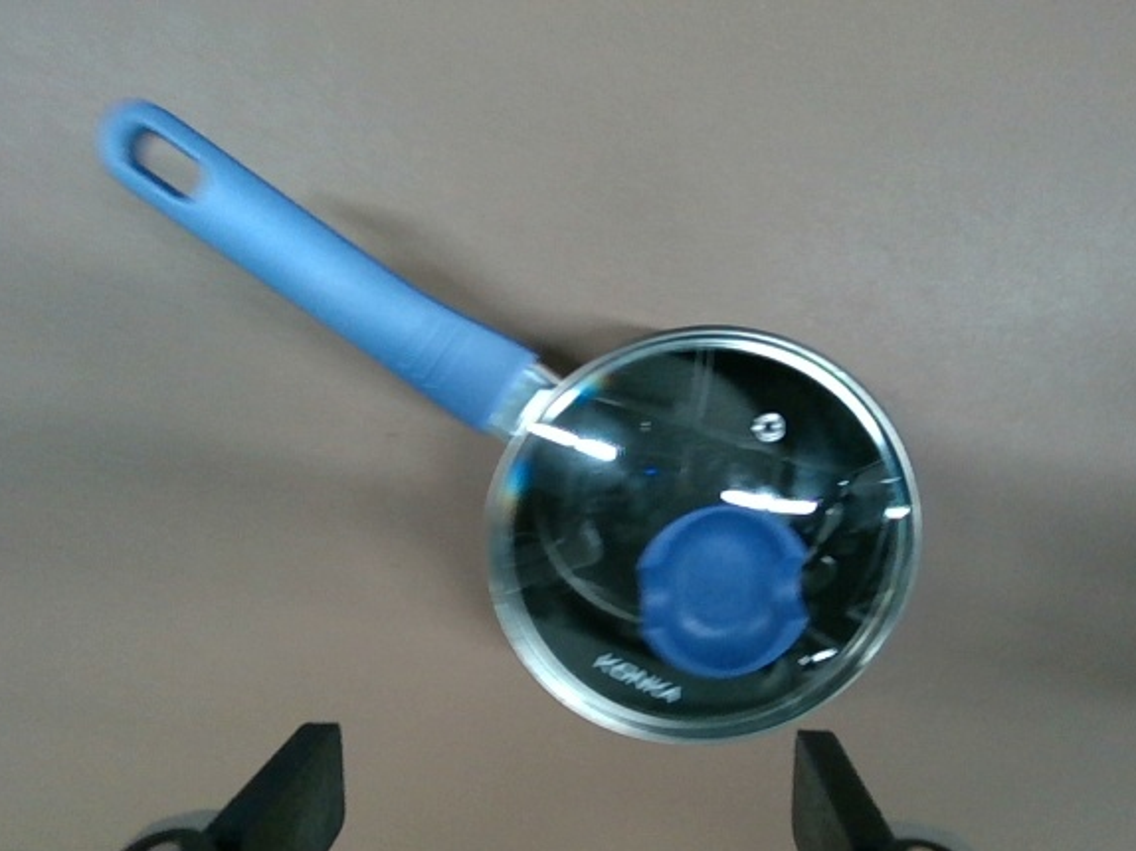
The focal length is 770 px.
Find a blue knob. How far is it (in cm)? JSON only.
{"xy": [719, 574], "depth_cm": 25.5}
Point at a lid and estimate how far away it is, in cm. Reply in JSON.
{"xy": [755, 529], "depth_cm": 25.4}
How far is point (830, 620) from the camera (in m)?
0.31
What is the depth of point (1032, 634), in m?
0.41
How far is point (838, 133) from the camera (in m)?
0.35
